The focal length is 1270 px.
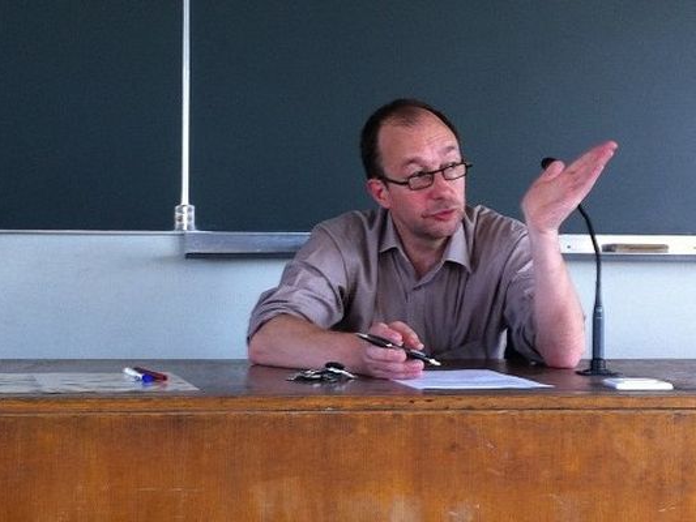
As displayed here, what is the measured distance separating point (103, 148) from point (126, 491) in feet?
5.57

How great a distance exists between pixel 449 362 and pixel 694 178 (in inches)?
47.7

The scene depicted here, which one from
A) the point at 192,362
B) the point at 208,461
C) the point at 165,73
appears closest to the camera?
the point at 208,461

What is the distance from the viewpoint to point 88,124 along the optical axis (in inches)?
129

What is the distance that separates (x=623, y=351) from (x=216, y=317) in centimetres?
113

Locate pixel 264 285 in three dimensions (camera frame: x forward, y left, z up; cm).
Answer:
(342, 22, -6)

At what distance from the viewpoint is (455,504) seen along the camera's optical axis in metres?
1.80

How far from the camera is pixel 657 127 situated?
3474mm

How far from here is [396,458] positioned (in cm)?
180

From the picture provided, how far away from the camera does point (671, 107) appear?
3478mm

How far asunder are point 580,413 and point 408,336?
47 cm

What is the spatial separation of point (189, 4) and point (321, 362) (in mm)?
1333

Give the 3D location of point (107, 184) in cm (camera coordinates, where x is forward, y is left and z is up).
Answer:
(329, 62, 20)

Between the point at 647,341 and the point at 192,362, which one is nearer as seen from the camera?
the point at 192,362

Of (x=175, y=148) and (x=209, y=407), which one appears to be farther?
(x=175, y=148)

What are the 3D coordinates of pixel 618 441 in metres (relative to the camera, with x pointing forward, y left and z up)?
(1.84, -0.39, -0.26)

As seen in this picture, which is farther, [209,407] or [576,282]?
[576,282]

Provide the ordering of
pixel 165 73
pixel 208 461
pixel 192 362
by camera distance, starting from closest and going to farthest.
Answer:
1. pixel 208 461
2. pixel 192 362
3. pixel 165 73

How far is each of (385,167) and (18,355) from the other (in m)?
1.15

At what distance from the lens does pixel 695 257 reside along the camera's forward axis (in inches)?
137

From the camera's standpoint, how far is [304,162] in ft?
11.0

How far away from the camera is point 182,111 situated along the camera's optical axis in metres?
3.31

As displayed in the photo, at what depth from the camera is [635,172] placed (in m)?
3.46
